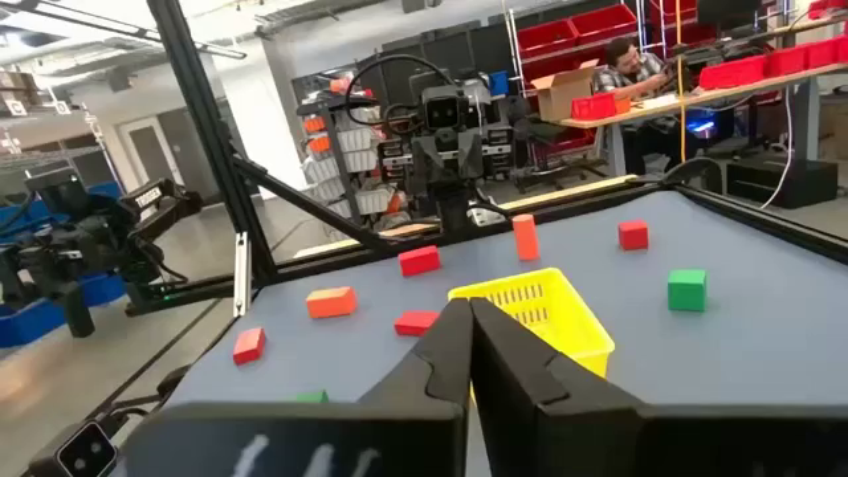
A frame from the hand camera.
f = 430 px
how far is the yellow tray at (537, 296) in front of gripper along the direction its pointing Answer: approximately 29.3cm
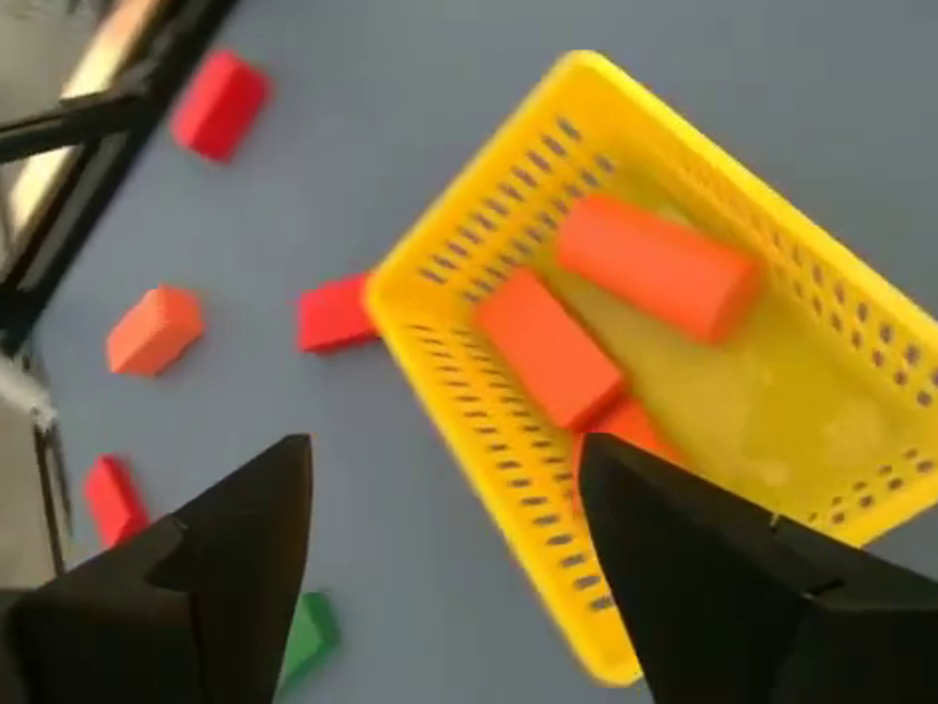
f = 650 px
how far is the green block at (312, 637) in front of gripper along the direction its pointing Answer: approximately 12.8cm
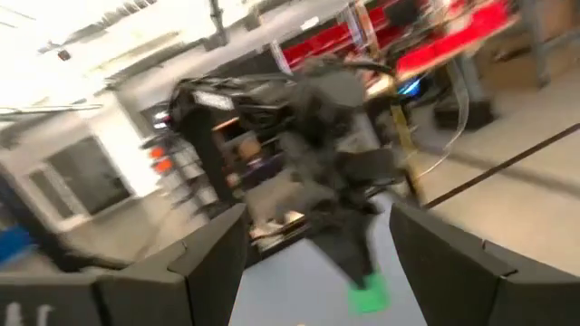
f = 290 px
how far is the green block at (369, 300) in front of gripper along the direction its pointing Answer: approximately 12.6cm
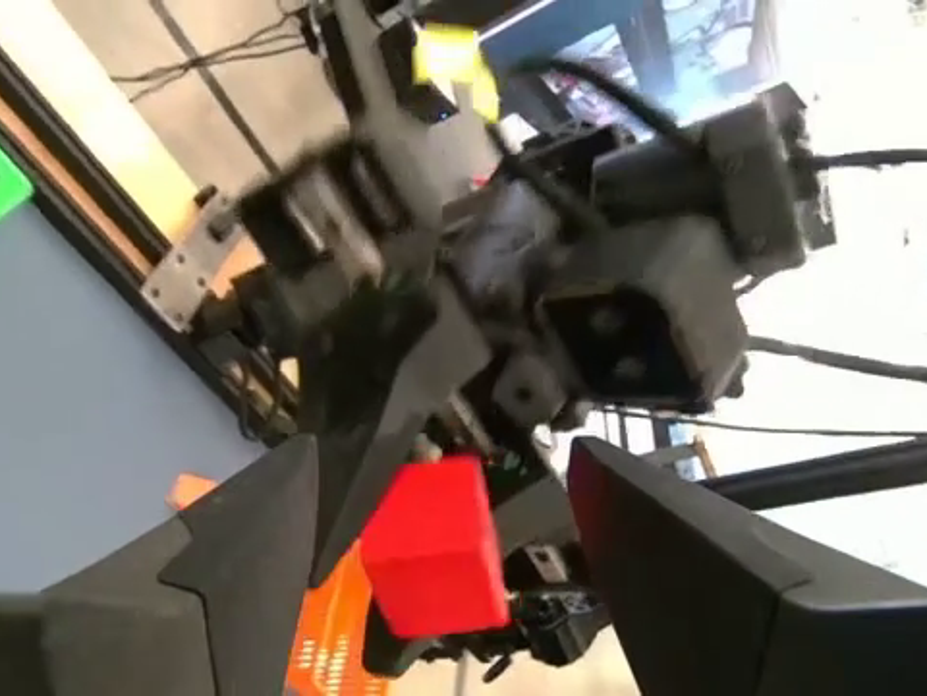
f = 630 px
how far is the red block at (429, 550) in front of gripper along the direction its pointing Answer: approximately 2.4cm
